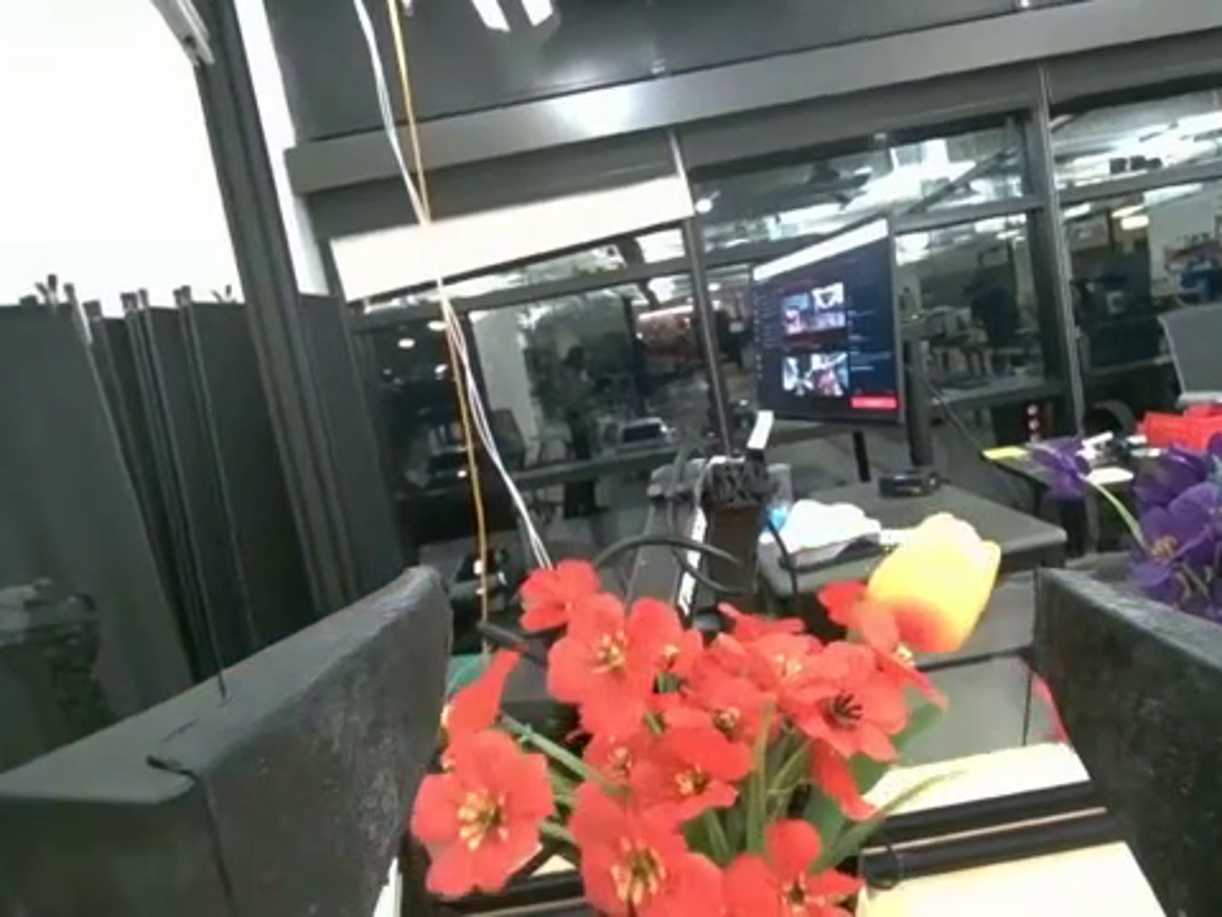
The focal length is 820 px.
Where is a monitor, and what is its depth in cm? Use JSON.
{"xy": [821, 291], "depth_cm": 140.5}
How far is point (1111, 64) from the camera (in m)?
3.466
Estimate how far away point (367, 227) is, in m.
3.446
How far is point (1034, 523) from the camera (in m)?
1.314
